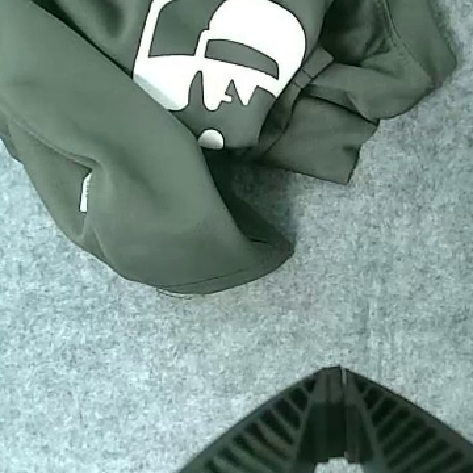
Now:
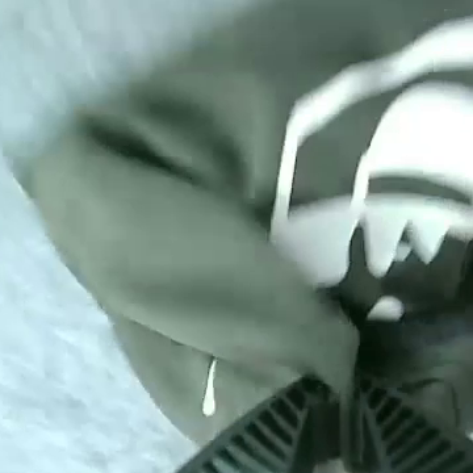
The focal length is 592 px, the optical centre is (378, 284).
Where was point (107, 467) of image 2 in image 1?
out of view
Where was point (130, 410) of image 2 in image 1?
[6, 218]
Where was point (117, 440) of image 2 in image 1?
out of view
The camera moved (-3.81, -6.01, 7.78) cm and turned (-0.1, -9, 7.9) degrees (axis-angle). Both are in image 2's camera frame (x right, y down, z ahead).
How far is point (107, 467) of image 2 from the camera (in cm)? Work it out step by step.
Match in image 1: out of view, so can't triangulate
Estimated depth ≈ 24.2 cm
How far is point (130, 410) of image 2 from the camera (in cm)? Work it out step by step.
Match in image 1: (6, 218)
Lens distortion: small
With the camera's turn undone = (6, 218) rotated by (0.1, 9, -7.9) degrees = (120, 264)
Disparity in y = 264 − 410 = -146 px
Pixels from centre = 264 − 284 = -20 px
Depth = (focal length × move down − pixels from centre × move ahead) ÷ disparity = (592 × (-6.01) − (-20) × 7.78) ÷ (-146) = (-3557.92 − (-155.6)) ÷ (-146) = -3402.32 ÷ (-146) = 23.3 cm
